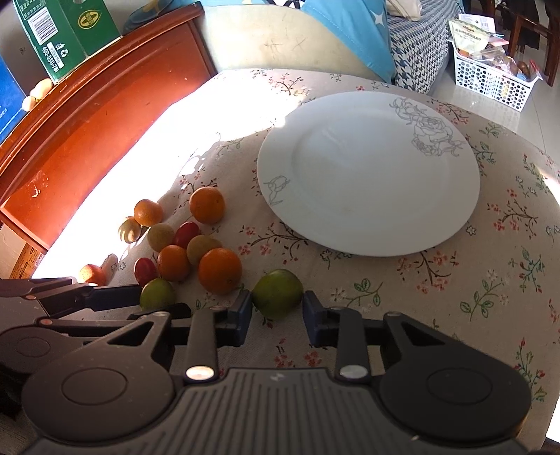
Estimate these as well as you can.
### If you measured from the camera, would the spot at (172, 275) or the spot at (345, 45) be closer?
(a) the spot at (345, 45)
(b) the spot at (172, 275)
b

### distance camera the spot at (194, 268)
(a) 400 millimetres
(b) 1487 millimetres
(c) 771 millimetres
(d) 208 millimetres
d

### how far is the spot at (345, 45) from the red-brown wooden cabinet @ (87, 140) in real life
(a) 392 millimetres
(b) 231 millimetres
(c) 665 millimetres
(d) 1130 millimetres
a

### Tell me if the red-brown wooden cabinet @ (87, 140) is beyond 100 millimetres from the camera.
(a) No
(b) Yes
b

### From the camera, how far is the spot at (411, 91)?
(a) 412 millimetres
(b) 261 millimetres
b

### I want to know how far the spot at (142, 327) is from the camera.
(a) 290 millimetres
(b) 77 millimetres
(c) 40 millimetres
(d) 150 millimetres
b

### Length of the straight line joining the spot at (72, 265) and the spot at (53, 250)?
(a) 90 millimetres
(b) 41 millimetres
a

